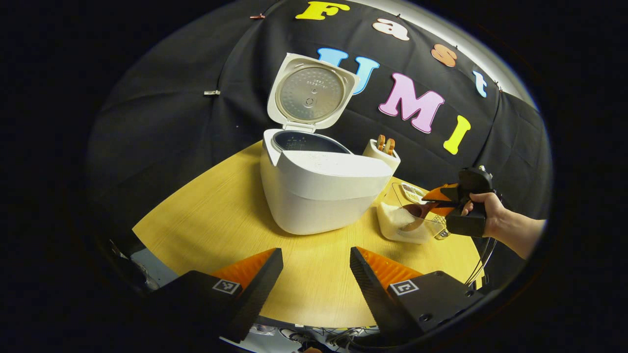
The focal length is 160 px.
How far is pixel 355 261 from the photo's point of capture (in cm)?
12.6

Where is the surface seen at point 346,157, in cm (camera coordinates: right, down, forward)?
(4.9, -4.2, 24.7)

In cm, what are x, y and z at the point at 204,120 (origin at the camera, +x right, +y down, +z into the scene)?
(-60.3, -36.7, 63.5)

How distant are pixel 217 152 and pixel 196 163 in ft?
0.50

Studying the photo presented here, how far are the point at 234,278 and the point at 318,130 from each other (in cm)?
76.3

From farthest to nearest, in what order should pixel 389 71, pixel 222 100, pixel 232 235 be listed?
pixel 222 100
pixel 389 71
pixel 232 235

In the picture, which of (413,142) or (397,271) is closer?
(397,271)

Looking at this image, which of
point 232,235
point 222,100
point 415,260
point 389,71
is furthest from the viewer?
point 222,100

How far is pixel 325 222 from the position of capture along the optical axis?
275 mm

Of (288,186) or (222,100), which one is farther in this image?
(222,100)

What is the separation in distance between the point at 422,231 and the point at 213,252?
0.48 m

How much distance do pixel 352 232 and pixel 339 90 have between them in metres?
0.44

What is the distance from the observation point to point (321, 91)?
0.37 metres

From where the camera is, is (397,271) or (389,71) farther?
(389,71)

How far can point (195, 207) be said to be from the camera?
0.26 m

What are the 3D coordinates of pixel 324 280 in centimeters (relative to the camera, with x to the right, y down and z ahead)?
(1.5, 20.3, 22.5)

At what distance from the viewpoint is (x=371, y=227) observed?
1.280 feet

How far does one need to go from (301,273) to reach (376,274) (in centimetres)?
18.6

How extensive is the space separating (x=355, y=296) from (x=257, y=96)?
0.94 m

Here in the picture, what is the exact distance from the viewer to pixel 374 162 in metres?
0.27

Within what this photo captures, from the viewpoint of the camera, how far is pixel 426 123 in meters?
0.65

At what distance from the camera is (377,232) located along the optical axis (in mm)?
380

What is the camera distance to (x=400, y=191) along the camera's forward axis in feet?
2.10
